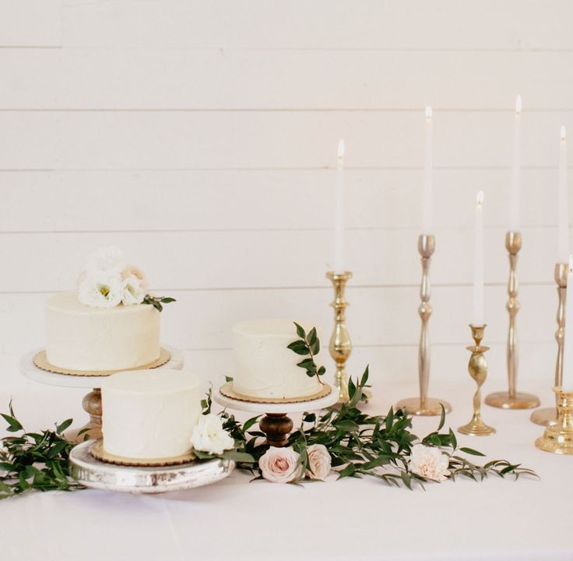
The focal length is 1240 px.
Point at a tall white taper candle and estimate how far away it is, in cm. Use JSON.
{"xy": [564, 202], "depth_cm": 233.4}
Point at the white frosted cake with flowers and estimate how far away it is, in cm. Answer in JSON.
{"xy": [103, 319], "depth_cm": 200.6}
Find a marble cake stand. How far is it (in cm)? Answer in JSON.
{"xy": [87, 384], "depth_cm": 197.4}
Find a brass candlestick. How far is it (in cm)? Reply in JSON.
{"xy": [424, 340], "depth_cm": 240.9}
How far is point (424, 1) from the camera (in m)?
2.550
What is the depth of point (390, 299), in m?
2.629
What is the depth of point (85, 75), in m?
2.483
